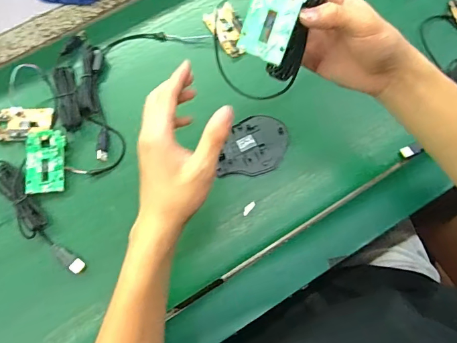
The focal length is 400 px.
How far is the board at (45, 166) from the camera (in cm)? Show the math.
Endpoints: (45, 130), (43, 194)
Physical size ≈ 8.0 cm
Size in pixels = sqrt((45 - 43)^2 + (194 - 130)^2) = 64 px
Depth = focal length * physical size / size in pixels = 400 * 8.0 / 64 = 50.0 cm
